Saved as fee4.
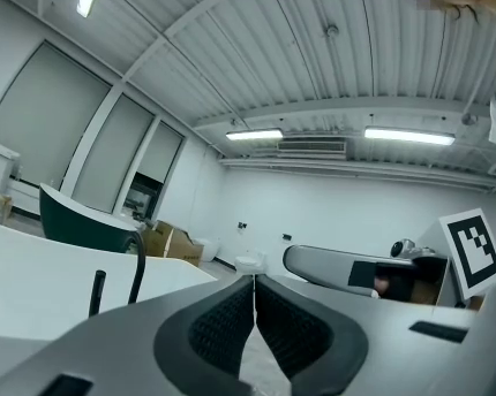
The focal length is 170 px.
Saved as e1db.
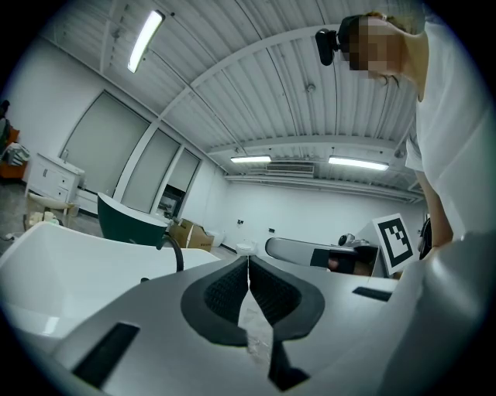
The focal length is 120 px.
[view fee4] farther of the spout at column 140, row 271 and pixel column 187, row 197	Pixel column 187, row 197.
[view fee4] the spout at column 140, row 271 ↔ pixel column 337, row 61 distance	235 centimeters.
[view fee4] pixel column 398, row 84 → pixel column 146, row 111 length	409 centimeters.
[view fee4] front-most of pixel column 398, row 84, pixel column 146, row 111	Pixel column 398, row 84.
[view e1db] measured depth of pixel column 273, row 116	181 centimeters.
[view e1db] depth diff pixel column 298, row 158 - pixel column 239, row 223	-123 centimeters.
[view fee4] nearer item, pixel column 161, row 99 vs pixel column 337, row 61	Pixel column 337, row 61.
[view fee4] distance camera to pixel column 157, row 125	314 centimeters.
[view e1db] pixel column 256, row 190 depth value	396 centimeters.
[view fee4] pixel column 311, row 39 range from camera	131 centimeters.
